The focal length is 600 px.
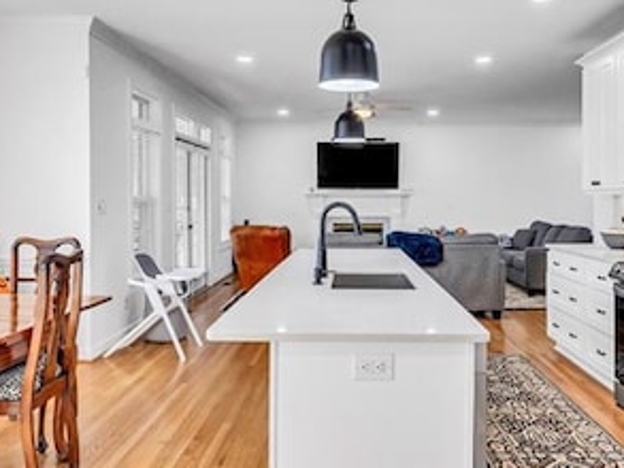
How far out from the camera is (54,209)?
15.8 feet

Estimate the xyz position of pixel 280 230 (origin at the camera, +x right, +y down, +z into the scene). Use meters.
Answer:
(-0.34, -0.05, 7.13)

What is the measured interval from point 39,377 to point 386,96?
20.8 feet

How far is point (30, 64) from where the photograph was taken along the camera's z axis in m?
4.76

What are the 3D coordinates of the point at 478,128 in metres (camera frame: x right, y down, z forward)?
(2.91, -1.84, 10.13)

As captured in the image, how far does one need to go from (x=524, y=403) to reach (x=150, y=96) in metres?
4.43

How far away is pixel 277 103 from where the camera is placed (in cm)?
863

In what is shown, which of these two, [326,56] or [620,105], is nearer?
[326,56]

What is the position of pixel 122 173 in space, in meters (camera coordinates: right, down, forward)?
(-1.62, -0.54, 5.38)

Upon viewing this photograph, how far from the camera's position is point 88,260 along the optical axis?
4846mm

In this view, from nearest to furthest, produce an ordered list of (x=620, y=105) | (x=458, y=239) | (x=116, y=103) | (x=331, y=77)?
(x=331, y=77) < (x=620, y=105) < (x=116, y=103) < (x=458, y=239)

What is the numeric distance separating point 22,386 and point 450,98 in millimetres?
6750

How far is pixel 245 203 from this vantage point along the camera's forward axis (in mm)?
10630

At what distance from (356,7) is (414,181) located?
20.5 feet

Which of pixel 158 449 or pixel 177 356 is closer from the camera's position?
pixel 158 449

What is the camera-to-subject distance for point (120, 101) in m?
5.30

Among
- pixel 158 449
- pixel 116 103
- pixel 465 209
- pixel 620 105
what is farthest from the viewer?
pixel 465 209

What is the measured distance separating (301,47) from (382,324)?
404 cm

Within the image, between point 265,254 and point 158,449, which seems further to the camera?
point 265,254

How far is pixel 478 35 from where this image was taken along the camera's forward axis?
492 centimetres

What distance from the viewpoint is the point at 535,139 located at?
10.0 m

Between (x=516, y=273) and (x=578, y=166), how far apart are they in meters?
3.05

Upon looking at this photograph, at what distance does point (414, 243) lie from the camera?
20.4ft
